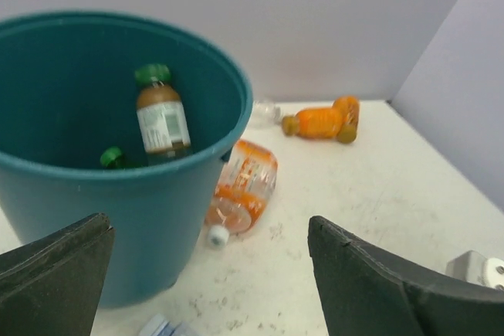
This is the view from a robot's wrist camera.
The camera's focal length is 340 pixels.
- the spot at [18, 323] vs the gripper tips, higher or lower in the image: Lower.
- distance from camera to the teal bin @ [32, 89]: 0.35 metres.
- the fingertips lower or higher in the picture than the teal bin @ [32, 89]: Lower.
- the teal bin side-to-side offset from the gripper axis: Left by 0.19 metres.
